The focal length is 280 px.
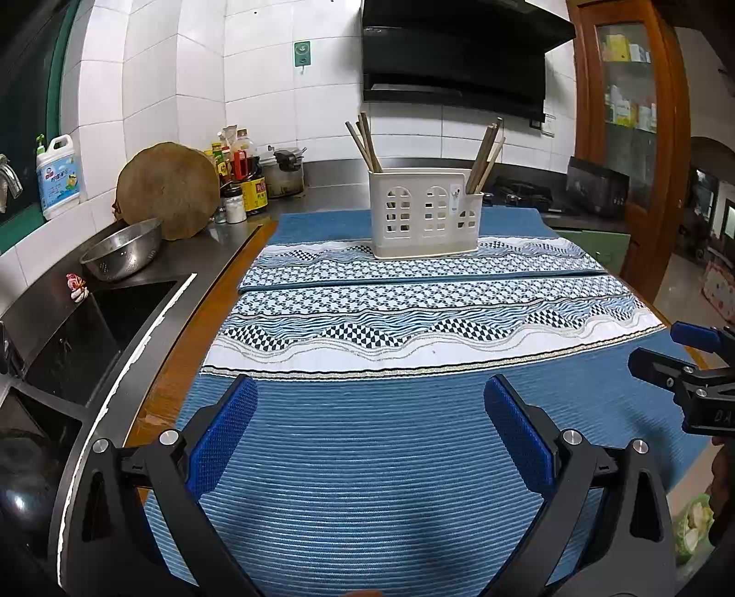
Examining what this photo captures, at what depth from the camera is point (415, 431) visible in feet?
0.691

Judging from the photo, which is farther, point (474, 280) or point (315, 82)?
point (315, 82)

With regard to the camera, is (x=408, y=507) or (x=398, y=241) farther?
(x=398, y=241)

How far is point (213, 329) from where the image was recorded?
0.330 meters

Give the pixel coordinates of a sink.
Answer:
(92,321)

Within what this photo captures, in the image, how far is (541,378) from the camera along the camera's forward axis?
0.243 m

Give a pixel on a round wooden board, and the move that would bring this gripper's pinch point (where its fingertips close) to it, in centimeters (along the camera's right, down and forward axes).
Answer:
(168,190), offset (-58.2, -34.1, 48.9)

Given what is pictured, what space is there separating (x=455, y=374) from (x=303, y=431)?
15.1cm

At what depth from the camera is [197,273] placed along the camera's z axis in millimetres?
504

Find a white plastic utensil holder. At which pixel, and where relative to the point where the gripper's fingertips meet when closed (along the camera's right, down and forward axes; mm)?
[424,213], offset (86, -168, 301)

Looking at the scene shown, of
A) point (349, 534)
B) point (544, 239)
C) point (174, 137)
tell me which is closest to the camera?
point (349, 534)

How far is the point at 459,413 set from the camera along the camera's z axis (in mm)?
222

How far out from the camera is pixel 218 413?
7.8 centimetres

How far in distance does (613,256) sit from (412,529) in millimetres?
1359

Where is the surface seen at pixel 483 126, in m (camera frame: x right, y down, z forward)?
(0.545, -0.822, 1.105)

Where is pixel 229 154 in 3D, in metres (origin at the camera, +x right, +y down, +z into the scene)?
(-0.462, -0.467, 0.762)

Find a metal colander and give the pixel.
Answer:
[122, 248]

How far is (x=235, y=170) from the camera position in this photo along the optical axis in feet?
2.496

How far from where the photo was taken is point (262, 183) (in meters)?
0.831

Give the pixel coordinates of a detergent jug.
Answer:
(57, 174)

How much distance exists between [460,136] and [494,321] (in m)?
1.160

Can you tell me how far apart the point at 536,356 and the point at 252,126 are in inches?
52.33
